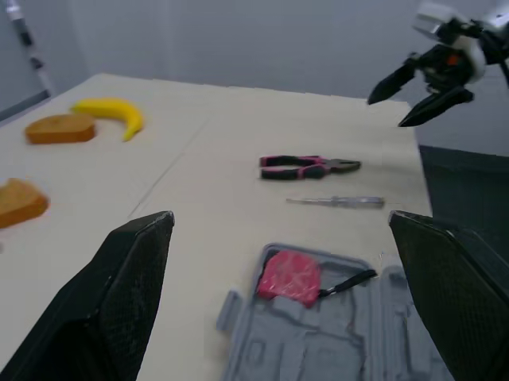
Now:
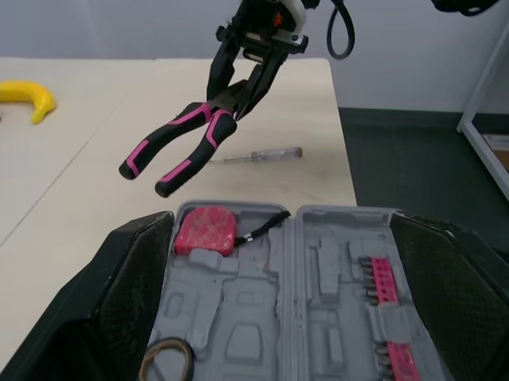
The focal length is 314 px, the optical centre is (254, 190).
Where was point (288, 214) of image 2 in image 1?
[374, 274]
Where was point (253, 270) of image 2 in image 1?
[335, 327]
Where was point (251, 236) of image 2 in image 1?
[335, 290]
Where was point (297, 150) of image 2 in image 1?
[379, 200]
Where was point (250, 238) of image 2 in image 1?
[333, 292]
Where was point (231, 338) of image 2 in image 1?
out of view
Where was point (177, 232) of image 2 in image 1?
[261, 275]
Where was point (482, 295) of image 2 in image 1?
on the gripper
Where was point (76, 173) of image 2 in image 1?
[161, 195]
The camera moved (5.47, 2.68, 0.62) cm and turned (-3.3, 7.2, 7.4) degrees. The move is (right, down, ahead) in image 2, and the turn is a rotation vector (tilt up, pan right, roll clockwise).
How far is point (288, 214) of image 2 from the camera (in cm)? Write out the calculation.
Match in image 1: (374, 274)
Lens distortion: small
Corrected for the turn = (374, 274) rotated by (3.3, -7.2, -7.4) degrees = (338, 239)
Shift in x = 338 - 288 = 50 px
Pixels from centre = 338 - 254 = 84 px
Depth = (focal length * move right - pixels from centre * move ahead) / shift = (314 * 5.47 - 84 * 0.62) / 50 = (1717.58 - 52.08) / 50 = 1665.5 / 50 = 33.3 cm
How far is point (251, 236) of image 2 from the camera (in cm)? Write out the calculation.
Match in image 1: (335, 290)
Lens distortion: small
Corrected for the turn = (335, 290) rotated by (3.3, -7.2, -7.4) degrees = (304, 260)
Shift in x = 304 - 251 = 53 px
Pixels from centre = 304 - 254 = 50 px
Depth = (focal length * move right - pixels from centre * move ahead) / shift = (314 * 5.47 - 50 * 0.62) / 53 = (1717.58 - 31) / 53 = 1686.58 / 53 = 31.8 cm
